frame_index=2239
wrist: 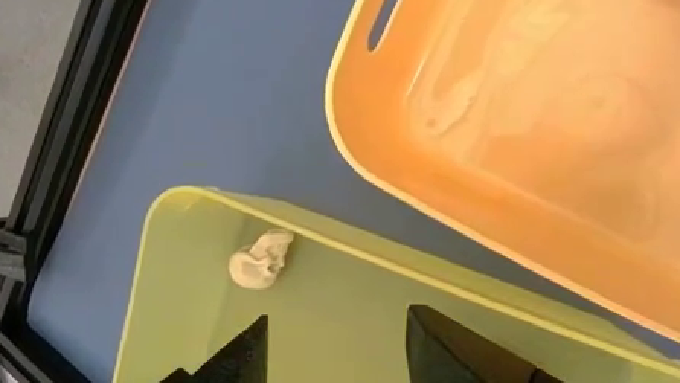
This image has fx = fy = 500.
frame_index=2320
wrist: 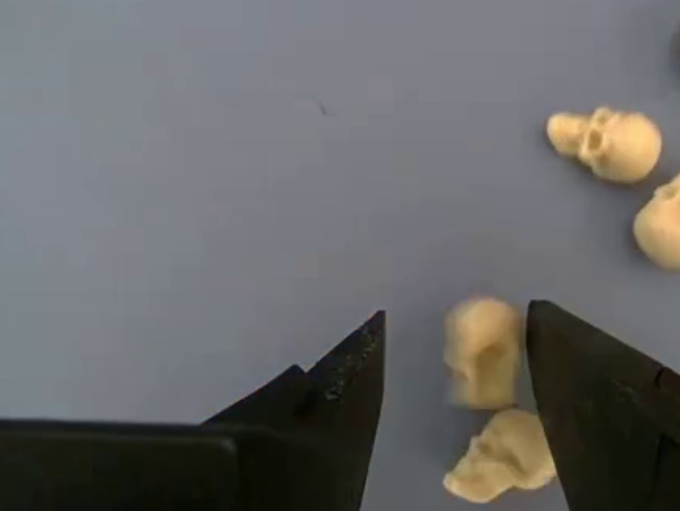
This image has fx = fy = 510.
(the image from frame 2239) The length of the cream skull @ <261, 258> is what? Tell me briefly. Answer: Roughly 3.1 cm.
